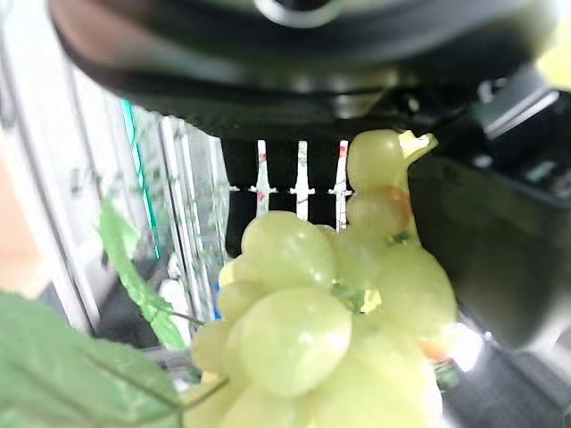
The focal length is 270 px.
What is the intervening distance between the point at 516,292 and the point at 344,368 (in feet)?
0.138

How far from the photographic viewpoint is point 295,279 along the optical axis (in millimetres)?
72

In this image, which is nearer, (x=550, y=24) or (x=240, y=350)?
(x=550, y=24)

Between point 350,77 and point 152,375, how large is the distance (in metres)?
0.074

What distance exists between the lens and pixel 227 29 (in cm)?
4.2

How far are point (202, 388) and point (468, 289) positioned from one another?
72 millimetres

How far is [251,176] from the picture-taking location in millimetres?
132

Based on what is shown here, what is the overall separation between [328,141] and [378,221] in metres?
0.033

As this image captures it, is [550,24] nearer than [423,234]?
Yes

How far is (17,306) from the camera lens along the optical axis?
0.053 meters

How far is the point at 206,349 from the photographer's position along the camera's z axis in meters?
0.077

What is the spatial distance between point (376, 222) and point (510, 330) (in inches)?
1.64

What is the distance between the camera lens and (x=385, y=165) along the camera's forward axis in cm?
8.0

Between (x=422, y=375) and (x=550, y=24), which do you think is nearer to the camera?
(x=550, y=24)

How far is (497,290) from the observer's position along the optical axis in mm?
64

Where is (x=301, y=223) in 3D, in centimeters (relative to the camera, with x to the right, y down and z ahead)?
(0.1, 0.0, 7.5)

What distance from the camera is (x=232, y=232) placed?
130mm

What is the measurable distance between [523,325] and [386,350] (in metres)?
0.032

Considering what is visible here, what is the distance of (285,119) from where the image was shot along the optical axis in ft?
0.217

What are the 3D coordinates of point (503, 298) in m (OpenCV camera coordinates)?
(0.048, 0.017, 0.063)

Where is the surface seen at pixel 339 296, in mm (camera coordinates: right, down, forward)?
(12, 21, 80)
